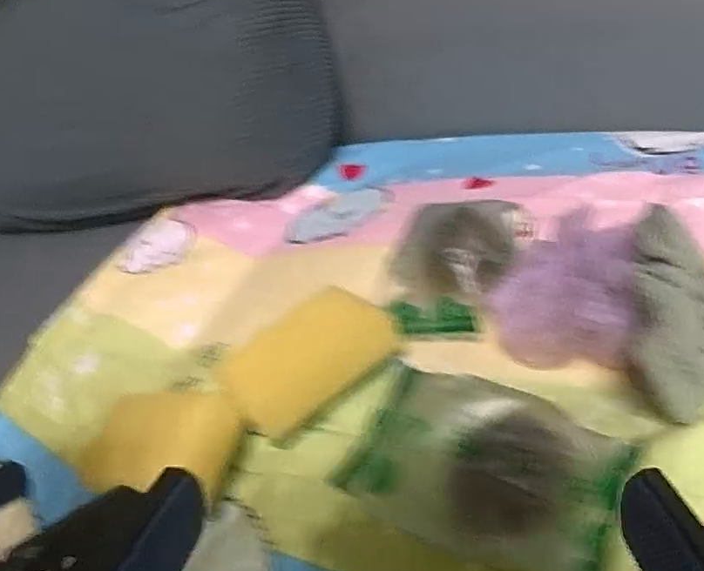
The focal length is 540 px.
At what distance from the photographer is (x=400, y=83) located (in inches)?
22.37

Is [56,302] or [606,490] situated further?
[56,302]

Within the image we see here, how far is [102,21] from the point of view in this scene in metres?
0.480

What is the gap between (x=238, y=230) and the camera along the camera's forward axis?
1.653ft

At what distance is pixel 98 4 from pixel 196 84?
173mm

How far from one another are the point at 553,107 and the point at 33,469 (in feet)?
1.846

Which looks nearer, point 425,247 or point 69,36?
point 425,247

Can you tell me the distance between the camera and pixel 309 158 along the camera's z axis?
53.8cm

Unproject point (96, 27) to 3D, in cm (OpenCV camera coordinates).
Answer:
(-28.2, -28.0, 48.6)

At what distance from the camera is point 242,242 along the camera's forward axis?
494 mm

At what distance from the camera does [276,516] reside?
0.240 m

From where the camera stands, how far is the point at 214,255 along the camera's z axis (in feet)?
1.561

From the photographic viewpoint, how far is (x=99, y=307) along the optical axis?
42.0cm

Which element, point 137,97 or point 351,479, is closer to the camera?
point 351,479

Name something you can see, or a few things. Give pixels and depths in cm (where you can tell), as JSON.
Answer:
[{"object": "purple mesh cloth", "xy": [557, 302]}, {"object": "green-printed clear bag", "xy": [496, 476]}, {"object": "grey-green cloth", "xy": [679, 319], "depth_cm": 19.4}]

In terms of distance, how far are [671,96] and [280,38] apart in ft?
1.266

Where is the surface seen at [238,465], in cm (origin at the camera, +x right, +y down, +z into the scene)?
(-6.3, 9.5, 27.4)

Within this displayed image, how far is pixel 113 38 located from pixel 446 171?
0.373 metres
